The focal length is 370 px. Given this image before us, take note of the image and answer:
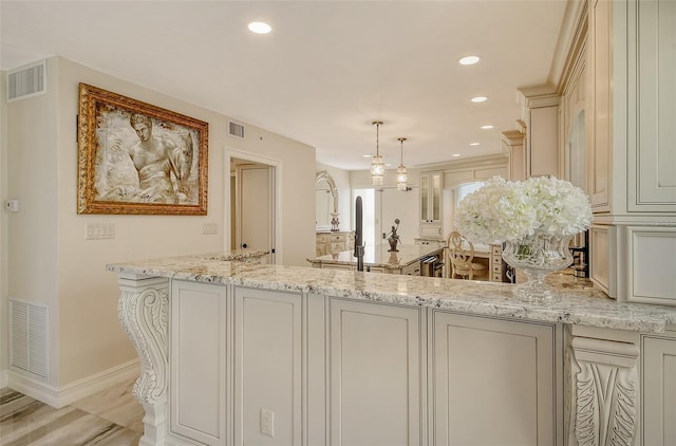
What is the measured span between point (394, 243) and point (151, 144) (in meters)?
2.94

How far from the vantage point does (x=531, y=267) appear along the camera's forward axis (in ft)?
3.74

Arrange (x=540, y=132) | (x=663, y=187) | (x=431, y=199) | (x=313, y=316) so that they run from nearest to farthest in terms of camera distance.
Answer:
(x=663, y=187)
(x=313, y=316)
(x=540, y=132)
(x=431, y=199)

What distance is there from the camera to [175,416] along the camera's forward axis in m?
1.92

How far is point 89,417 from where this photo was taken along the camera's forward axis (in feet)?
7.95

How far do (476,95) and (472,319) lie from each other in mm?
2676

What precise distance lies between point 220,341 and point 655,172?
5.96 feet

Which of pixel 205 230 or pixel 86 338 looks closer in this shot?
pixel 86 338

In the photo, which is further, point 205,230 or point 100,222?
point 205,230

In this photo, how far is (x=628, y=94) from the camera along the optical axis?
110cm

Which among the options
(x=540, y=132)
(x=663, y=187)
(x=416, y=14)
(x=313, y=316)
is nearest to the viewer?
(x=663, y=187)

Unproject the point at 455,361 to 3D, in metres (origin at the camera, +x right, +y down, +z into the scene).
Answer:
(0.43, 0.50, 1.33)

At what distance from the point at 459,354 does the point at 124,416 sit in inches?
90.7

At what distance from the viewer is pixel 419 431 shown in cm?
139

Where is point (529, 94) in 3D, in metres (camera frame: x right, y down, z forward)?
(1.60, -1.07, 3.08)

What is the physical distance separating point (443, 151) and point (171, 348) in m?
5.43

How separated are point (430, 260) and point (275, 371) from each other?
3.65 m

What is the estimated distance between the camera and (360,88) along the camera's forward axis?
3166 mm

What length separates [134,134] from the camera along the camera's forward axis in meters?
3.01

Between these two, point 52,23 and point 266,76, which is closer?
point 52,23

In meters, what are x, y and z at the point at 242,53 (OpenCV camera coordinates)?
(-0.65, -1.15, 2.51)

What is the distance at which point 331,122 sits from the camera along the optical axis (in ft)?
14.1

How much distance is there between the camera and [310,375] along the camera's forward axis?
1579 mm
